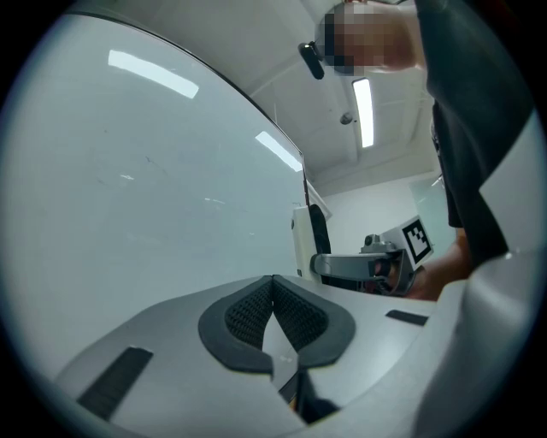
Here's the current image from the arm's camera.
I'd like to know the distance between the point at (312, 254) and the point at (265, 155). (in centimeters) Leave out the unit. 30.6
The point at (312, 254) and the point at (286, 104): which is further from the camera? point at (286, 104)
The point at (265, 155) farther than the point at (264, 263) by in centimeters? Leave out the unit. 8.8
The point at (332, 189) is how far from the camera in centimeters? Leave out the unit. 313.3
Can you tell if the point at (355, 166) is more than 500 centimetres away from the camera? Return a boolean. false
